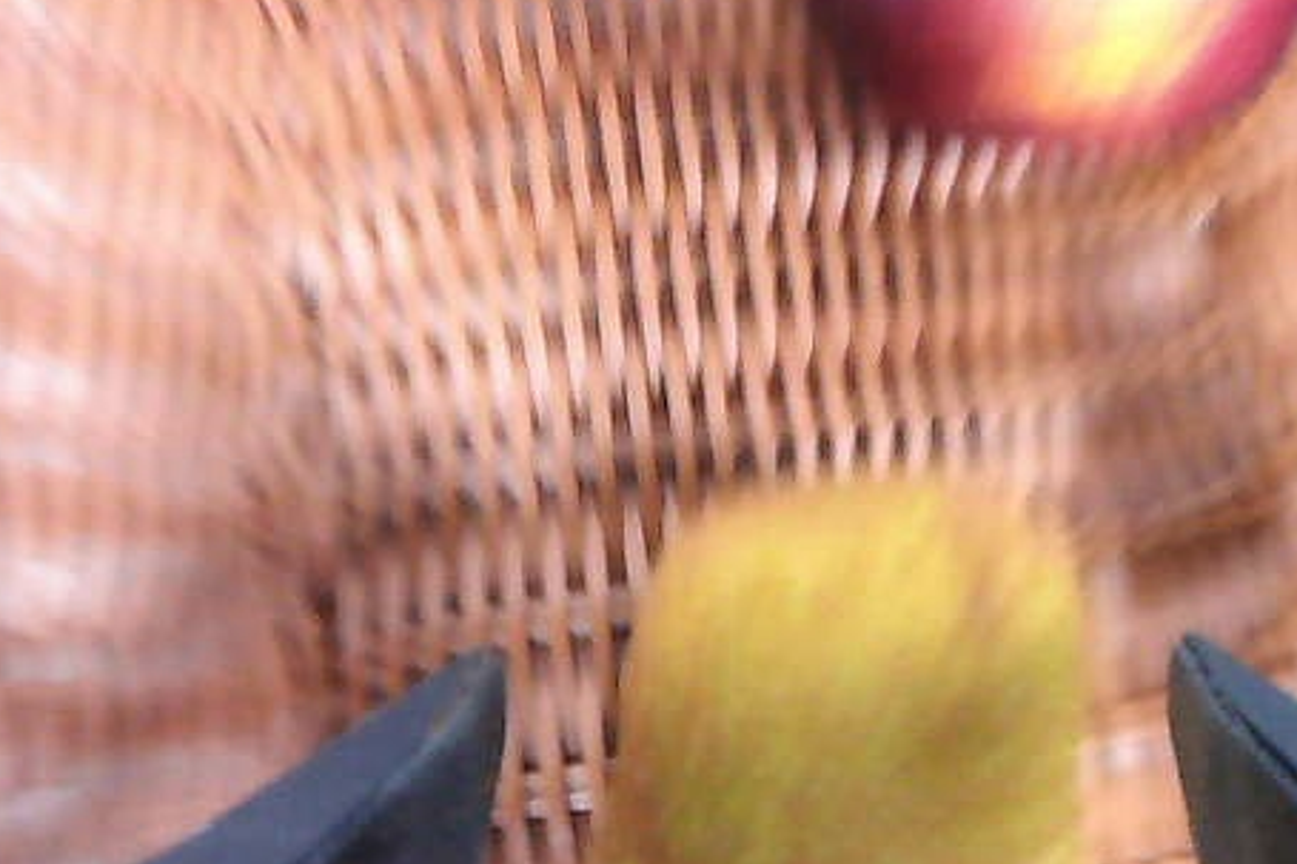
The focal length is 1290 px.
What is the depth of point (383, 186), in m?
0.184
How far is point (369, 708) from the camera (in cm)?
17.1
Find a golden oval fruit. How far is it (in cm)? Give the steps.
Position in the image: (850, 768)
Edges: (614, 761), (1084, 761)
Size in the image = 1084 − 614 = 470 px
True size ≈ 4.9 cm
Distance = focal length × true size / size in the image = 1290 × 4.9 / 470 = 13.4 cm
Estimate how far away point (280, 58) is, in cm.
18.4
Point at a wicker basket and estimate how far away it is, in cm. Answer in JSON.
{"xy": [483, 315], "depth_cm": 18.2}
